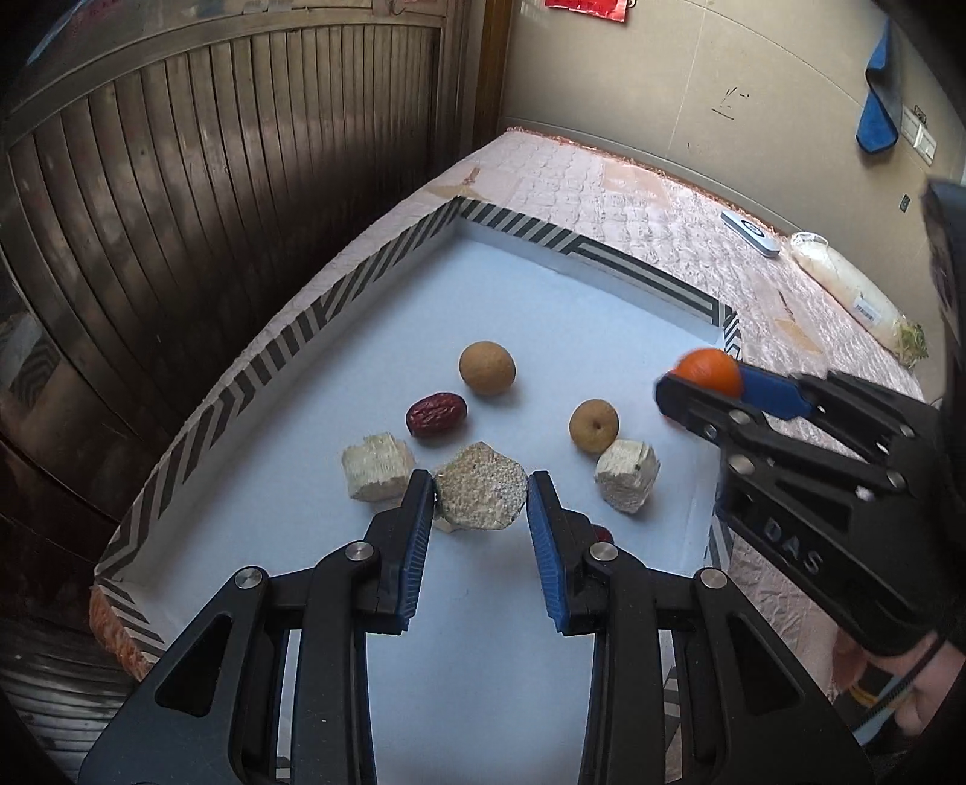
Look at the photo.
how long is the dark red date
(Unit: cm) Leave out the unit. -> 3
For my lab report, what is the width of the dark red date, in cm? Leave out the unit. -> 2
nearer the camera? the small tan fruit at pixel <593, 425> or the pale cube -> pale cube
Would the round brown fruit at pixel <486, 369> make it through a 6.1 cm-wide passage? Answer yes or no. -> Yes
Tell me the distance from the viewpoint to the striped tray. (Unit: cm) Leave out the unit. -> 16
